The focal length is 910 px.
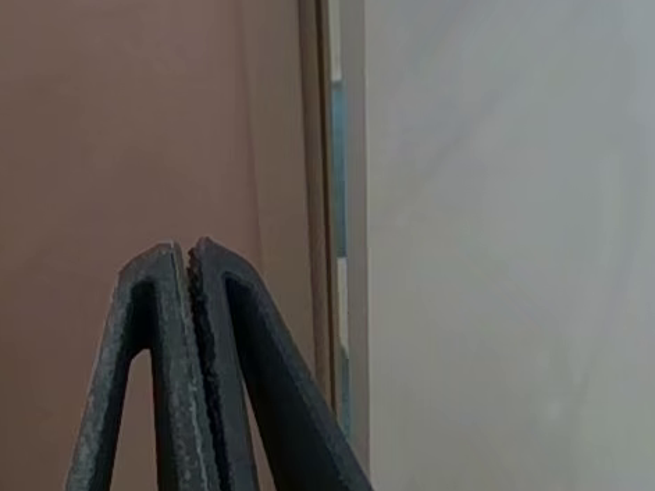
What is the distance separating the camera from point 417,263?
60.6cm

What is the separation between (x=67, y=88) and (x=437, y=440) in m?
0.356

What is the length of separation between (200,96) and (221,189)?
6.7cm

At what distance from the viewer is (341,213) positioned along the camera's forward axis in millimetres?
584

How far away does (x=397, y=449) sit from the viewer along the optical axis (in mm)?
667

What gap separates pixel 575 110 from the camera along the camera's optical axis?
588 millimetres

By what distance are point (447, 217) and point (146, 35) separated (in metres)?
0.218

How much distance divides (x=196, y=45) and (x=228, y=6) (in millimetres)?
30

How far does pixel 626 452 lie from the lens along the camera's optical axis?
2.354 ft

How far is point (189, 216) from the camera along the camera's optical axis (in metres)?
0.626

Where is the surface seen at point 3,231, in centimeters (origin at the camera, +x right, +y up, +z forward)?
(-22.3, 1.1, 59.8)

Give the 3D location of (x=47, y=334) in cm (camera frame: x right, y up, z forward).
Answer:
(-20.5, -6.5, 64.0)

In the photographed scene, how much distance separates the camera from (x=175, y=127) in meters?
0.595

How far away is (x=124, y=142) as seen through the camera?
0.592 metres

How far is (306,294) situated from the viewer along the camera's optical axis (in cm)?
63.2

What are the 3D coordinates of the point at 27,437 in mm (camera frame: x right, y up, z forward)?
(-235, -151, 675)

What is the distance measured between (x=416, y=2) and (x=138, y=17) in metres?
0.164
